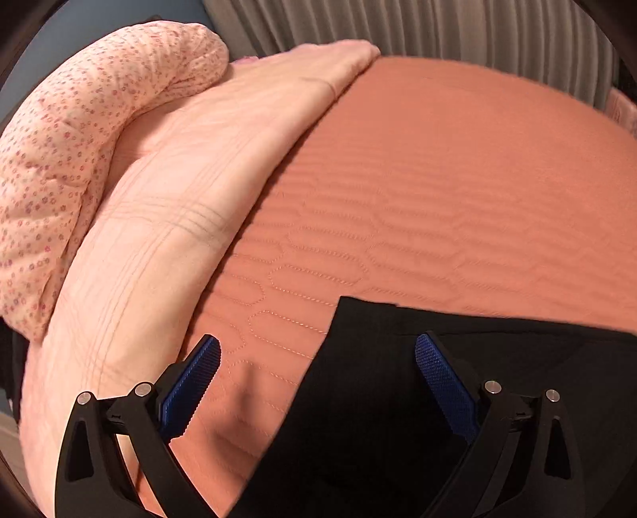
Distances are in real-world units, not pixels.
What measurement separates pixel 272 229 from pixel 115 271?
0.152 metres

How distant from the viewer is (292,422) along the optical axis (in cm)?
11.8

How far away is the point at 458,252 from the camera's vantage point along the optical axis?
151 millimetres

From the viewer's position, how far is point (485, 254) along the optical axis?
144 millimetres

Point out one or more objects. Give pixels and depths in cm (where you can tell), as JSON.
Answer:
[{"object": "salmon quilted bedspread", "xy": [437, 199], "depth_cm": 17.8}, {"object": "folded pale pink blanket", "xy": [179, 199], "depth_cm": 19.2}, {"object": "floral pillow", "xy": [72, 159]}]

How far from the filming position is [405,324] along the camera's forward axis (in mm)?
134

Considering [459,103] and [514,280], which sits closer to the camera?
[514,280]

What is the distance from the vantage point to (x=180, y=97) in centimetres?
37.3

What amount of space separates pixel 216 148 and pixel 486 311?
28.5 cm

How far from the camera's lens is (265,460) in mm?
107

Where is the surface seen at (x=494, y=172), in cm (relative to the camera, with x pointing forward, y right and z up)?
(18.1, 16.8, 9.1)

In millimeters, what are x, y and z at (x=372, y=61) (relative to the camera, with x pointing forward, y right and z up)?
(472, 138, 540)

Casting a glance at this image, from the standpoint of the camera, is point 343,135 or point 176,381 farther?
point 343,135

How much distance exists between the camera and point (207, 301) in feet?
0.578

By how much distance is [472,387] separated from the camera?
0.066 metres

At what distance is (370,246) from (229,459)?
6.79 inches

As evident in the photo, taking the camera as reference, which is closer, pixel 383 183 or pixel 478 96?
pixel 383 183

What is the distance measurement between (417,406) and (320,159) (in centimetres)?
23.1
